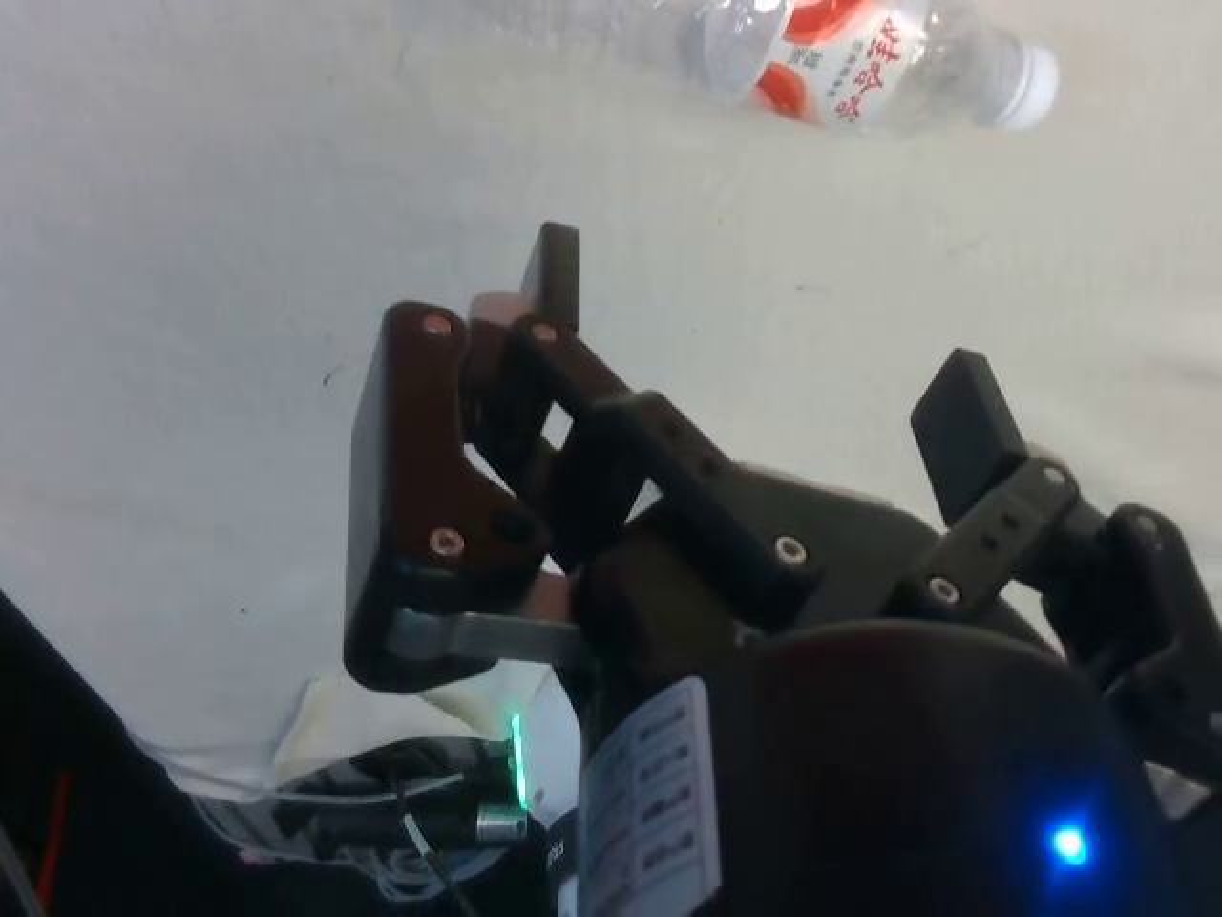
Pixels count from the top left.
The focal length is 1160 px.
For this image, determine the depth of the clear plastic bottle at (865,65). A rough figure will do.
approx. 385 millimetres
